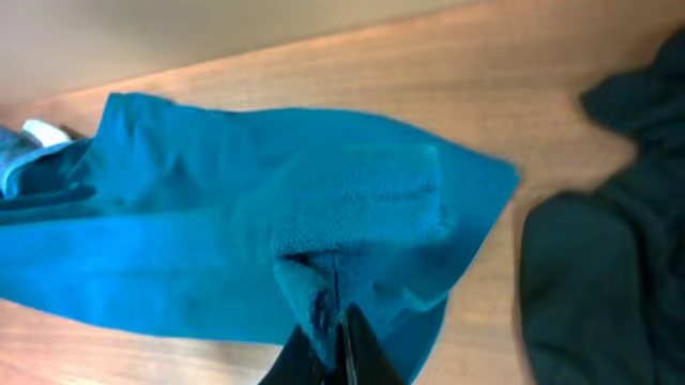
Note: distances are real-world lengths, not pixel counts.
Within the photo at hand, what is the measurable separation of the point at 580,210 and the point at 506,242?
76 mm

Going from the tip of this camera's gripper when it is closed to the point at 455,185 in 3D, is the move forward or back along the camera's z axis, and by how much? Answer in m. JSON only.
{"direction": "forward", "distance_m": 0.291}

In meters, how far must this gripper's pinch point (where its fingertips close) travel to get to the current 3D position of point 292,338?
0.026

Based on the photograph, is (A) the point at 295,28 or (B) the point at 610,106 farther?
(A) the point at 295,28

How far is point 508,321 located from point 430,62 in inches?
12.53

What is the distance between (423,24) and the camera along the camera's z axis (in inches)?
18.07

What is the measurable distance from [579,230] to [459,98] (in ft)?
0.642

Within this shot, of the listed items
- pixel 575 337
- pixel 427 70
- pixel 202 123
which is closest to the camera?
pixel 575 337

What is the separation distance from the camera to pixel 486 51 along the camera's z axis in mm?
423

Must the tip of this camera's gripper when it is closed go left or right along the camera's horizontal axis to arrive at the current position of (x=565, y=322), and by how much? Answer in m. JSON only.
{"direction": "right", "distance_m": 0.211}

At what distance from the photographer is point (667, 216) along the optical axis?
310 mm

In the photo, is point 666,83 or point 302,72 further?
point 302,72

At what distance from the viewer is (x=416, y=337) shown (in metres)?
0.369

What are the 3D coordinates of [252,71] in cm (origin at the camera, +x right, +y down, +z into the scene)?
(-13.6, -18.9, 54.2)

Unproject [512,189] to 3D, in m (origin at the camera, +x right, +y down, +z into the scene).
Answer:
(0.190, -0.002, 0.380)

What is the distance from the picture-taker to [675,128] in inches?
12.10

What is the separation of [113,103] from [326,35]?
1.298ft

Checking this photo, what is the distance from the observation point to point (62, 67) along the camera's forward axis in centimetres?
61.6

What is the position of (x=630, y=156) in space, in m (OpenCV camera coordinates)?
(0.297, -0.036, 0.350)

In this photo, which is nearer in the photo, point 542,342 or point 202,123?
point 542,342

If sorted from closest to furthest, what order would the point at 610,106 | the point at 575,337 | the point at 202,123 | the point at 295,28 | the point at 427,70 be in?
the point at 575,337 → the point at 610,106 → the point at 427,70 → the point at 295,28 → the point at 202,123

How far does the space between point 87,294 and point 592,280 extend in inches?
25.10

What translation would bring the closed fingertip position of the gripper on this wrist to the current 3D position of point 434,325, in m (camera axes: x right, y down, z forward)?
(0.103, 0.111, 0.281)

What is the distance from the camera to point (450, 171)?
0.393m

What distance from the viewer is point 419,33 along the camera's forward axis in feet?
1.504

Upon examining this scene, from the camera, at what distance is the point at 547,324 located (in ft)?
1.076

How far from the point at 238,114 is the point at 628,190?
48.8 cm
